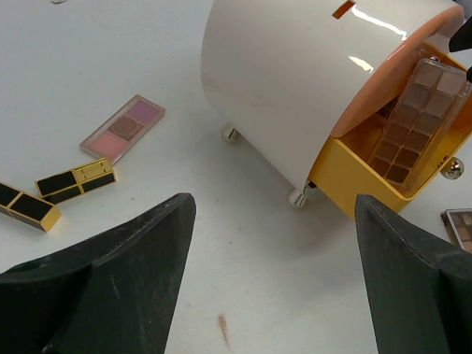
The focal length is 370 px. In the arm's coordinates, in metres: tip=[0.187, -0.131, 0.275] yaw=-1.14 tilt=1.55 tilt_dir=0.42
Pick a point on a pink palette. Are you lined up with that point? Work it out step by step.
Pink palette: pixel (121, 131)
Spot straight below the gripper: (211, 339)
Offset right in the image ≈ -0.142 m
Offset up in the image ≈ 0.230 m
Image right, in the arm's axes = (cos(yaw), sin(yaw)) = (cos(-1.14), sin(-1.14)) = (0.418, -0.909)
Image up, in the arm's axes = (-sin(yaw), cos(yaw)) = (0.909, 0.418)
Move = offset right · image right + offset up · image up = -0.142 · (0.418, -0.909) + 0.230 · (0.909, 0.418) = (0.150, 0.225) m
New position = tip + move = (0.187, -0.131) + (0.150, 0.225) = (0.337, 0.094) m
Length of the move = √(0.150² + 0.225²) = 0.270 m
Lined up (within 0.02 m)? 0.270 ≥ 0.02, so no
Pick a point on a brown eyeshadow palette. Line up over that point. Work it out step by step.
Brown eyeshadow palette: pixel (436, 93)
Spot straight below the gripper: (211, 339)
Offset right in the image ≈ 0.155 m
Offset up in the image ≈ 0.168 m
Image right, in the arm's axes = (cos(yaw), sin(yaw)) = (cos(-1.14), sin(-1.14)) = (0.418, -0.909)
Image up, in the arm's axes = (-sin(yaw), cos(yaw)) = (0.909, 0.418)
Move = offset right · image right + offset up · image up = 0.155 · (0.418, -0.909) + 0.168 · (0.909, 0.418) = (0.218, -0.071) m
New position = tip + move = (0.187, -0.131) + (0.218, -0.071) = (0.405, -0.202) m
Length of the move = √(0.218² + (-0.071)²) = 0.229 m
Lined up already (within 0.02 m)? 0.229 ≥ 0.02, so no
